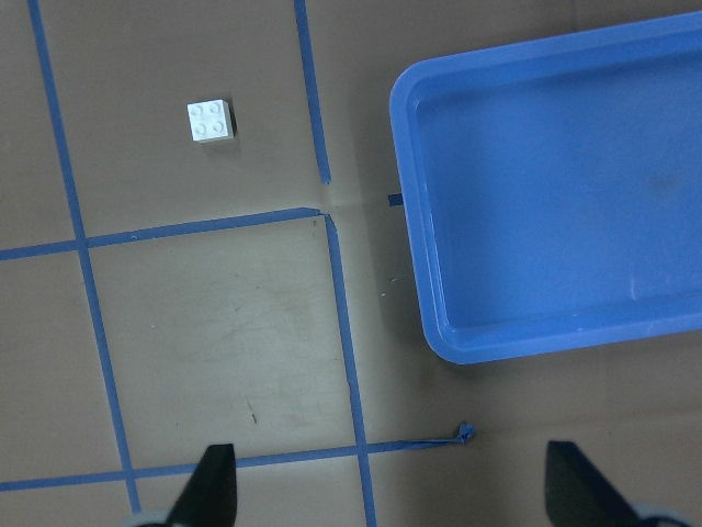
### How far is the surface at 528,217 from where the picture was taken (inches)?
18.3 inches from the camera.

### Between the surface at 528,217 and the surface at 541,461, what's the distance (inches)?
About 9.5 inches.

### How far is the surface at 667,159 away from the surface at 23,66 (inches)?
I get 23.5 inches.

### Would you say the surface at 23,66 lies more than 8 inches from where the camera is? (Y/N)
Y

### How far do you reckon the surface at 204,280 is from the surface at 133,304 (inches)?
3.0 inches or so.

